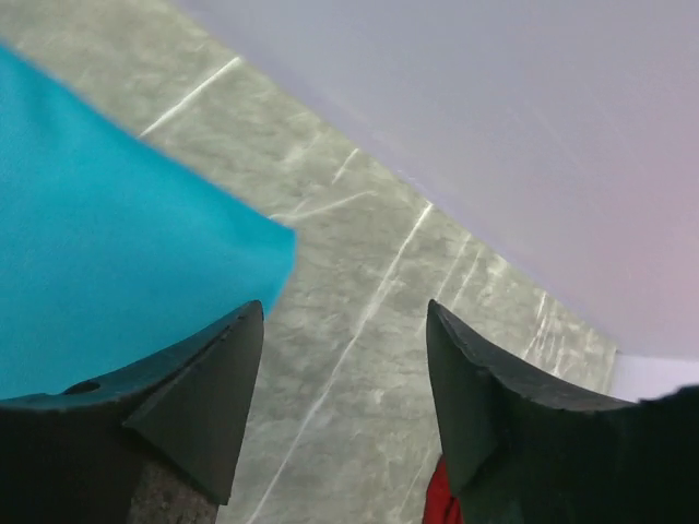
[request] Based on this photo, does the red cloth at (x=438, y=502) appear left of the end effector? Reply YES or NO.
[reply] NO
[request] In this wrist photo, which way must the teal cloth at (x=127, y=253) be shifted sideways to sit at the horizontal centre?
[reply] right
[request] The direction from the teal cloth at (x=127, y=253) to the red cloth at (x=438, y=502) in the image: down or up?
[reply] down
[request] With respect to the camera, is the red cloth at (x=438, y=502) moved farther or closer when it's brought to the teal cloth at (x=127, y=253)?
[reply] closer
